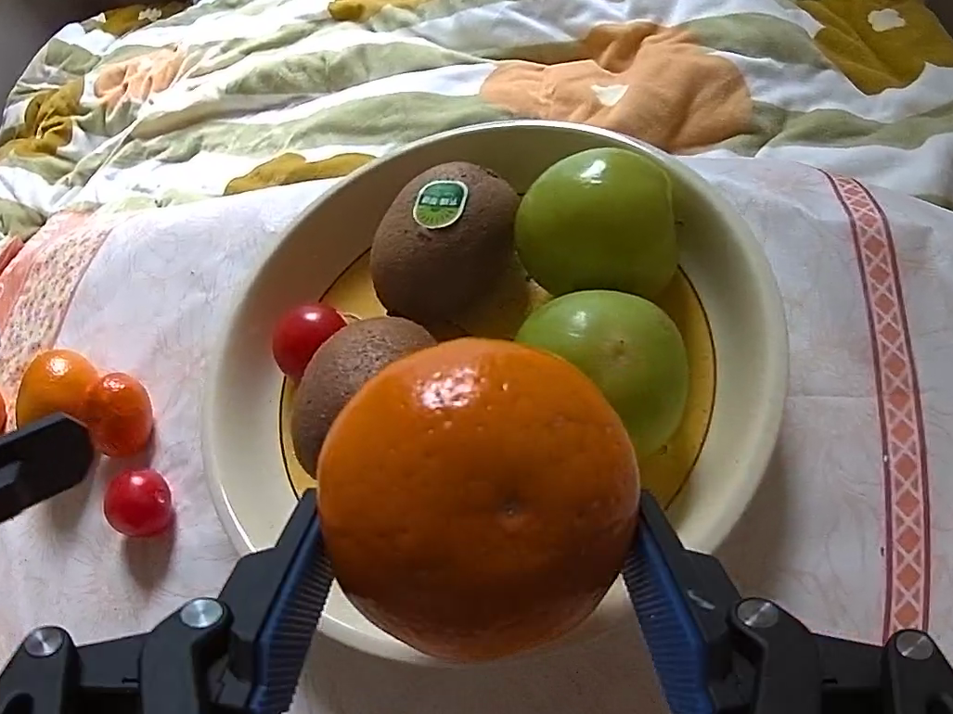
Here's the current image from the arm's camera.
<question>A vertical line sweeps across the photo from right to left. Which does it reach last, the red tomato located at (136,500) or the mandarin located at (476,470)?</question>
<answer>the red tomato</answer>
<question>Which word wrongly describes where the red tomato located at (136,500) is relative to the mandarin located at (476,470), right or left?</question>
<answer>right</answer>
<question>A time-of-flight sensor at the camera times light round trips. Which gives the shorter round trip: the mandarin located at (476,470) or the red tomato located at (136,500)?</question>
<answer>the mandarin</answer>
